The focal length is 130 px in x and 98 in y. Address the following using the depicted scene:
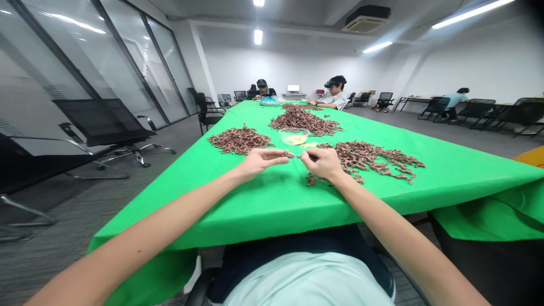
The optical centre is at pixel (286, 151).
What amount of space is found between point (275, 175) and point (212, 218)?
0.620 ft

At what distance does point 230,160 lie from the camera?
18.23 inches

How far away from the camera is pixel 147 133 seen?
5.225ft

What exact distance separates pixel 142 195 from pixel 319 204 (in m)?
0.412

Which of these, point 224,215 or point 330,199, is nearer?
point 224,215

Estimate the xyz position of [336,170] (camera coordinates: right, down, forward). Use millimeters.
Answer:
(112, 56, 303)

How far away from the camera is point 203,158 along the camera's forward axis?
467 mm

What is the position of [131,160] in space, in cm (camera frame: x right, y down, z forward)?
(-182.2, 12.0, 157.6)

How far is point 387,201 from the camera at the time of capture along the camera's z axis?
333 mm

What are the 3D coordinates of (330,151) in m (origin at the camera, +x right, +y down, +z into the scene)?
(0.101, -0.002, 0.309)

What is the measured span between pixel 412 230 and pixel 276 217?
0.246m

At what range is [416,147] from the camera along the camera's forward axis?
598 millimetres

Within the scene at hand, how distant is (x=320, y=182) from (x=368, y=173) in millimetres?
167

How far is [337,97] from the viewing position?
1.805 metres

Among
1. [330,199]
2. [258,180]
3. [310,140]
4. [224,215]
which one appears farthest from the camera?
[310,140]

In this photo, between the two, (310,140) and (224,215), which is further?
(310,140)

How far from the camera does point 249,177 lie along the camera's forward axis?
30.0 centimetres

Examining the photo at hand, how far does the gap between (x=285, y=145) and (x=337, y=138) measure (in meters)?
0.284

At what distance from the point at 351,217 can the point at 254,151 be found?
0.376 meters

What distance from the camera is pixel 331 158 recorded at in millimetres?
303

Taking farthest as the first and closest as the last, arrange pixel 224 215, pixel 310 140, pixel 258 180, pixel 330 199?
pixel 310 140 > pixel 258 180 > pixel 330 199 > pixel 224 215

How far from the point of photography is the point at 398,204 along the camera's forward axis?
36.4cm
